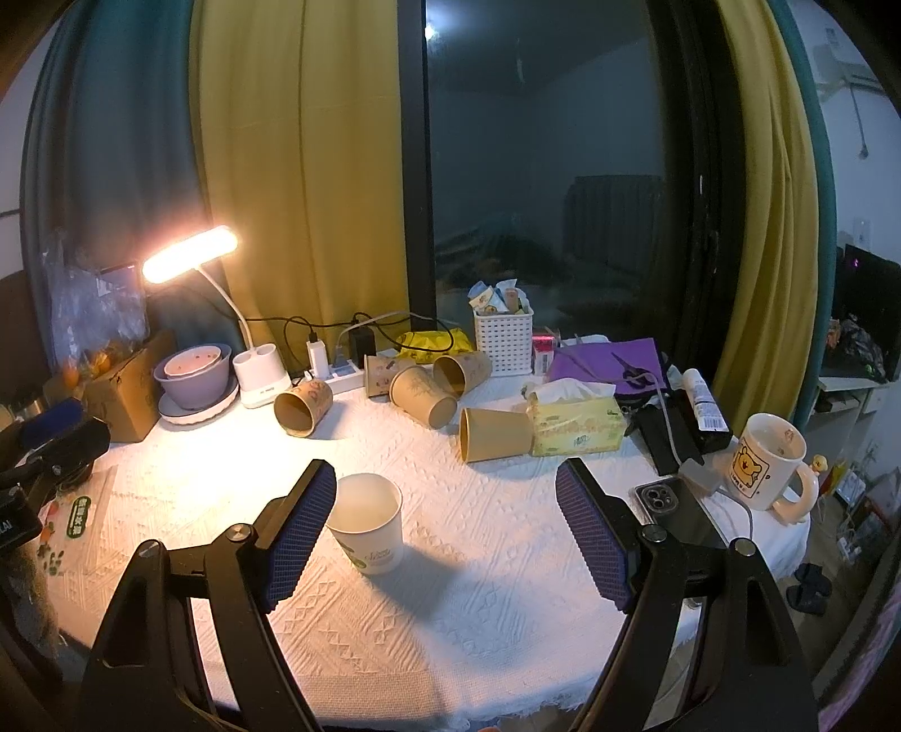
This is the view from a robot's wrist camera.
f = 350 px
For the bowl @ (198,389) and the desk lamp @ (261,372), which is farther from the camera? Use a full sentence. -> Of the bowl @ (198,389) and the desk lamp @ (261,372), the more distant from the viewpoint is the desk lamp.
